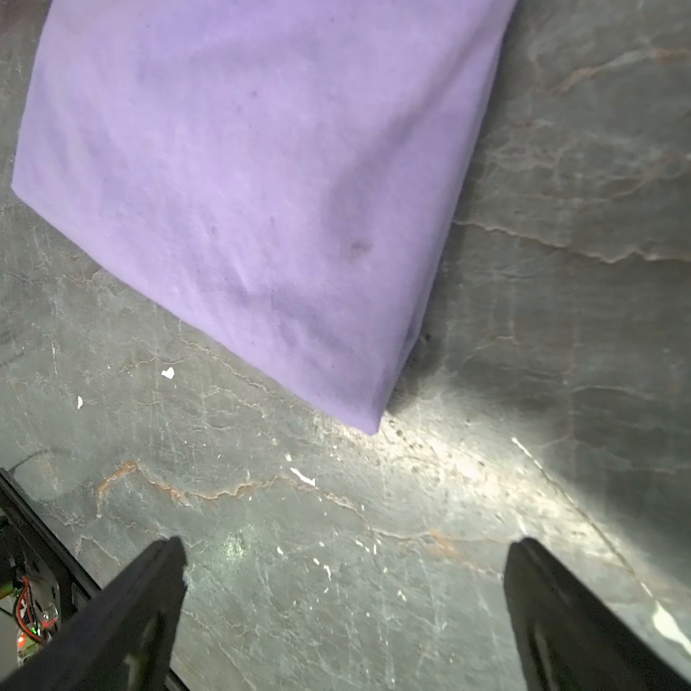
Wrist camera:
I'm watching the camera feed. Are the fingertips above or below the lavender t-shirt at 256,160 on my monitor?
below
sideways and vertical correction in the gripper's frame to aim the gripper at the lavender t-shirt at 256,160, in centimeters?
2.9 to the left / 7.7 up
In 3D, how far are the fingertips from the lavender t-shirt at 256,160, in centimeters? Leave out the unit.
10.8
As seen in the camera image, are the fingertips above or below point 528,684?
above
